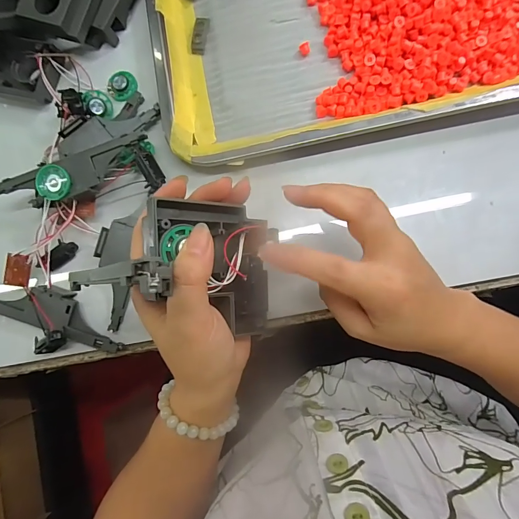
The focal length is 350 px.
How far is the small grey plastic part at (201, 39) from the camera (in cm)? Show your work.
Edges: (203, 17), (196, 54)
Real span ≈ 3.5 cm
Apparent span = √((203 - 196)² + (54 - 17)²) = 38 px
Depth = focal length × real span / apparent span = 350 × 3.5 / 38 = 32.2 cm
